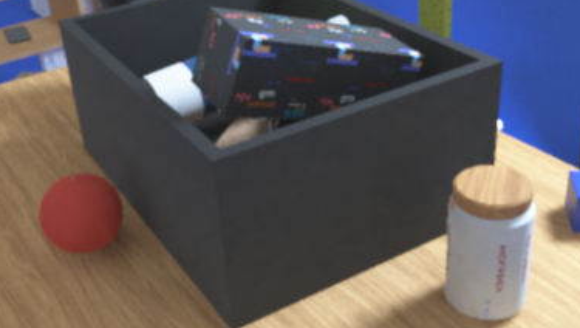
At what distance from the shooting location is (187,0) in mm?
944

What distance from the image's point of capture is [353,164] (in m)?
0.663

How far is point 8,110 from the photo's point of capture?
1077mm

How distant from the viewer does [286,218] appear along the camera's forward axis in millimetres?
648

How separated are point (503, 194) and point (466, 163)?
0.426ft

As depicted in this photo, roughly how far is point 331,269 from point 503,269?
0.504ft

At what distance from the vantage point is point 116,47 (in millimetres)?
920

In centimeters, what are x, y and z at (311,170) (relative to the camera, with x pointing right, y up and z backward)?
(1.8, -0.5, -64.1)

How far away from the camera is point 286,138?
24.10 inches

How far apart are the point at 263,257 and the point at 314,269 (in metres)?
0.061

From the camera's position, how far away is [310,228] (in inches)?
26.27

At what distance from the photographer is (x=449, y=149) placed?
0.721 meters

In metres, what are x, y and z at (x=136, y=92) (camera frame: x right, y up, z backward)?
(-0.139, 0.066, -0.699)
